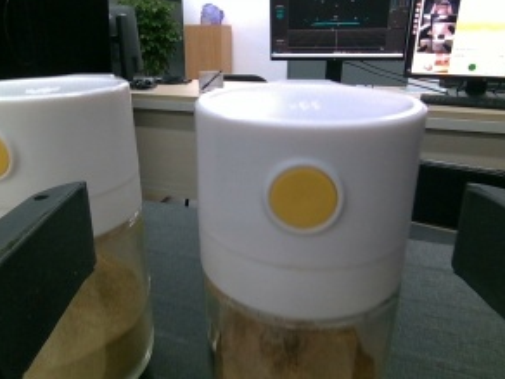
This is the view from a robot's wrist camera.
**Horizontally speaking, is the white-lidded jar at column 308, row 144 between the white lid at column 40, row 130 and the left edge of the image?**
no

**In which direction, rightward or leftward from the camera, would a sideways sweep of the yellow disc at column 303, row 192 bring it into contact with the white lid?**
leftward

